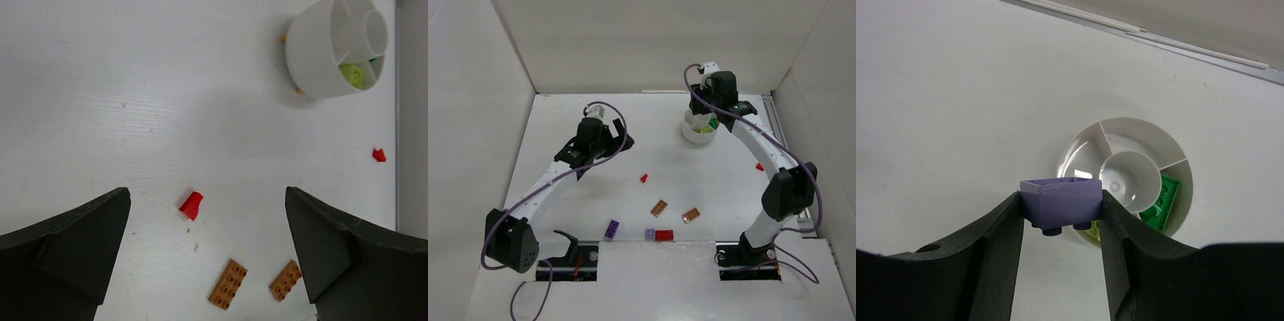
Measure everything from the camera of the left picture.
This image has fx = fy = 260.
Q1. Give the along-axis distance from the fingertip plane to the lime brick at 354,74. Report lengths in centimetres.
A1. 27.0 centimetres

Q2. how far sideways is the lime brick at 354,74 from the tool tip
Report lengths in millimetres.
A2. 217 millimetres to the right

